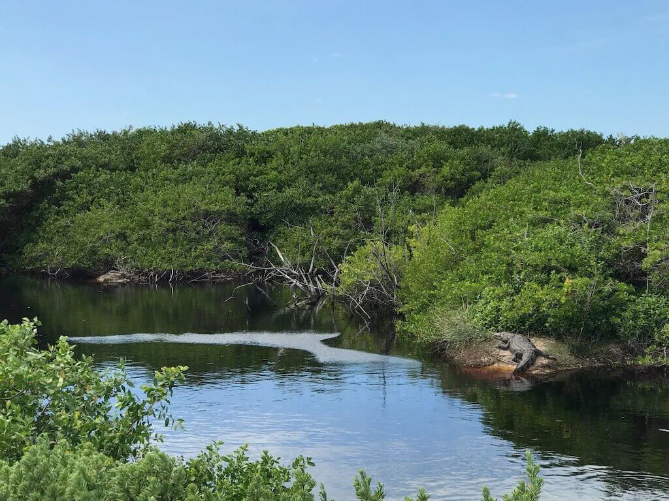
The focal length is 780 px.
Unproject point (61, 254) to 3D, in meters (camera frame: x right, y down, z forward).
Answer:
(-19.64, 0.31, 55.94)

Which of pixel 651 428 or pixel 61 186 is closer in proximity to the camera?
pixel 651 428

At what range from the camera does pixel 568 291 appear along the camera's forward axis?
23.6m

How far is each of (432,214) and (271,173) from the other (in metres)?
15.3

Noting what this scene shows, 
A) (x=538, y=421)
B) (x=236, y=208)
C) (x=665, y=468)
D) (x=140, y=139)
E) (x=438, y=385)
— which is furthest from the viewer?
(x=140, y=139)

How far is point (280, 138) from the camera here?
63375mm

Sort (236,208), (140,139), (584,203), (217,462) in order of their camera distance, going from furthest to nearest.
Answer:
(140,139) > (236,208) > (584,203) > (217,462)

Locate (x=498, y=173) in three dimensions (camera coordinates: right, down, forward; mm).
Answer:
(11494, -5370, 54469)

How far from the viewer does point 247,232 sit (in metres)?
57.3

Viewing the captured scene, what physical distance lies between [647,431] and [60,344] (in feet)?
44.2

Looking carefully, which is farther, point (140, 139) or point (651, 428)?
point (140, 139)

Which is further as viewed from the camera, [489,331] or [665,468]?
[489,331]

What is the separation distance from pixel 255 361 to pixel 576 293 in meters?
10.6

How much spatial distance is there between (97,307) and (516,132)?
39099 mm

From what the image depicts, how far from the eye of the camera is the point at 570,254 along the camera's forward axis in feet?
81.8

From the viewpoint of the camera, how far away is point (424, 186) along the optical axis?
5672 centimetres

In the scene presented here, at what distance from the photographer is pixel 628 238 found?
25359 millimetres

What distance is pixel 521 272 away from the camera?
2541 cm

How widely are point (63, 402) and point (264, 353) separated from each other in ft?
54.3

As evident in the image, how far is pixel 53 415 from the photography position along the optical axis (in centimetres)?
1095

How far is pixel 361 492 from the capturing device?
732 cm

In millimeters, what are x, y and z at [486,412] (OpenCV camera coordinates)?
(3831, 4095, 19641)

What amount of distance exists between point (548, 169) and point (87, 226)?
34.5 meters
